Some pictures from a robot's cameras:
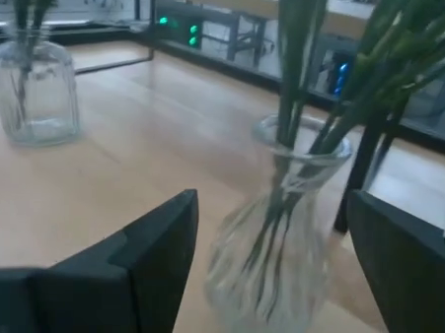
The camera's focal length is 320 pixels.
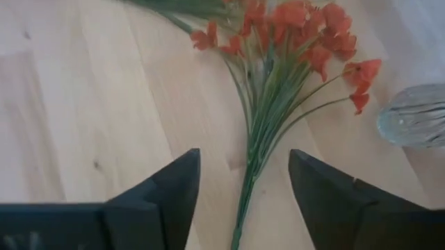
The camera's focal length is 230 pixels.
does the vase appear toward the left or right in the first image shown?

left

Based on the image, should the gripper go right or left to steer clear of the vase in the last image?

left

